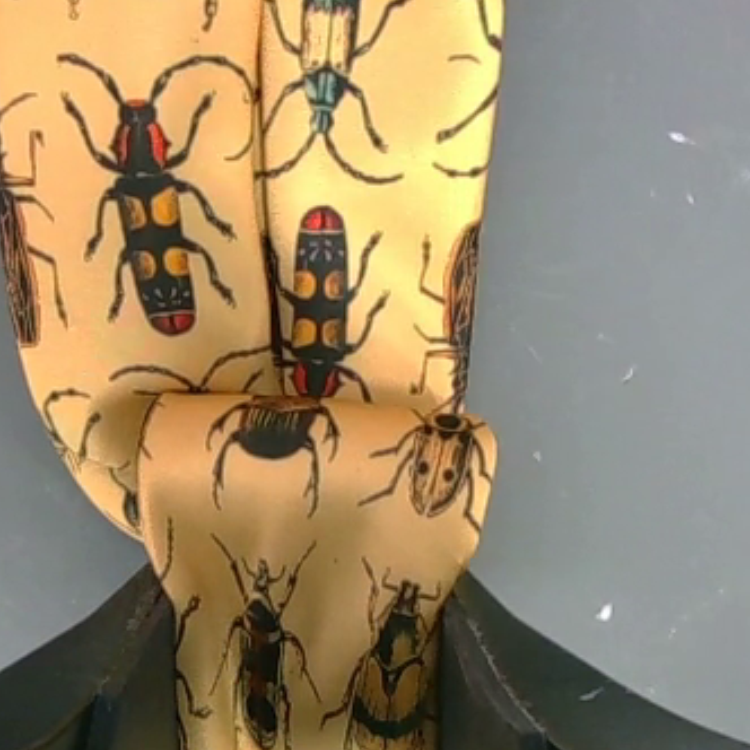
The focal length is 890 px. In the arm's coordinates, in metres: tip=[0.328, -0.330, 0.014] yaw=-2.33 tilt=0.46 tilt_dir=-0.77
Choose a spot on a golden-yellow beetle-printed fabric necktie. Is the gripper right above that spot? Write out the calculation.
Golden-yellow beetle-printed fabric necktie: at (240, 98)
Going straight down, the gripper lands at: (306, 564)
Gap right in the picture ~ -0.008 m
Gap up in the picture ~ 0.074 m
Picture right, in the arm's axes = (cos(yaw), sin(yaw)) = (cos(-2.33), sin(-2.33)) = (-0.688, -0.725)
Picture up, in the arm's axes = (-sin(yaw), cos(yaw)) = (0.725, -0.688)
Move = gap right * picture right + gap up * picture up = -0.008 * (-0.688, -0.725) + 0.074 * (0.725, -0.688) = (0.059, -0.045) m
New position = tip + move = (0.328, -0.330) + (0.059, -0.045) = (0.387, -0.375) m
Distance to move = sqrt(0.059**2 + (-0.045)**2) = 0.074 m
Lined up (within 0.02 m)? 0.074 >= 0.02, so no
